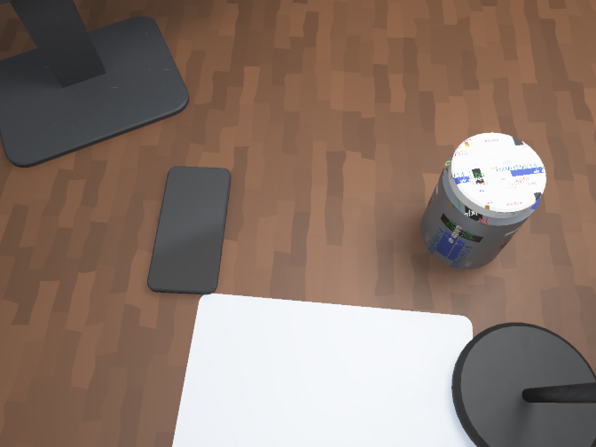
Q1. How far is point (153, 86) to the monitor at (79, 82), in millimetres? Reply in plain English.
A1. Looks like 92 mm.

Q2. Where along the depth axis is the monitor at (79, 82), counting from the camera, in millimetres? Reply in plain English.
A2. Roughly 651 mm.

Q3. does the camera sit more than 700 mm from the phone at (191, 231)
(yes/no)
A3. no

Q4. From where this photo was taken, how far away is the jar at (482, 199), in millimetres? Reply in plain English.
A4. I'd estimate 439 mm.

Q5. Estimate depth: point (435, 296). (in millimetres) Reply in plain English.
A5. 536 mm from the camera.

